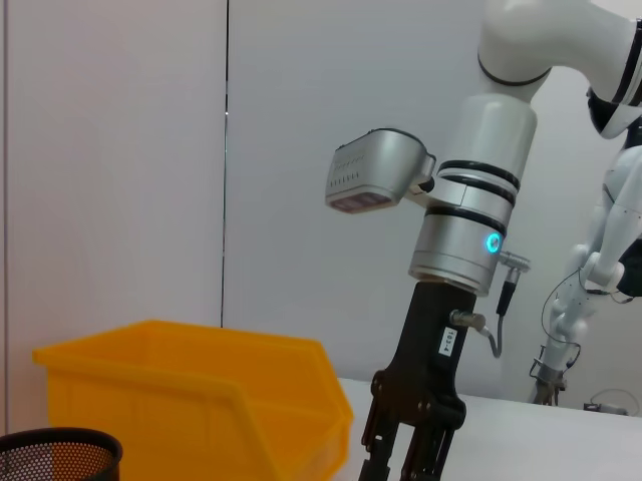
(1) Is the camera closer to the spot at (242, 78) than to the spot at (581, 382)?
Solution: yes
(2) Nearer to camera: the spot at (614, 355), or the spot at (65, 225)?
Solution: spot at (65, 225)
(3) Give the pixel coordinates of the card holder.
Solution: card holder not found
